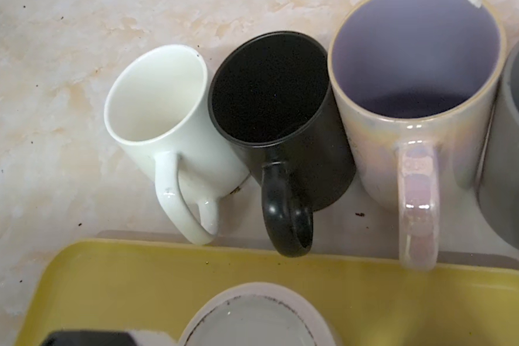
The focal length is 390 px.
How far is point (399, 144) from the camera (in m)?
0.190
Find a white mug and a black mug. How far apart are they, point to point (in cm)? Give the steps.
White mug: at (157, 117), depth ≈ 30.6 cm
Black mug: at (274, 113), depth ≈ 30.1 cm
Difference in the image plane ≈ 9.1 cm
Depth difference = 30.6 - 30.1 = 0.5 cm
Total distance = sqrt(difference in the image plane^2 + depth difference^2) = sqrt(9.1^2 + 0.5^2) = 9.1 cm
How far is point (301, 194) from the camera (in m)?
0.250
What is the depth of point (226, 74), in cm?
26.0
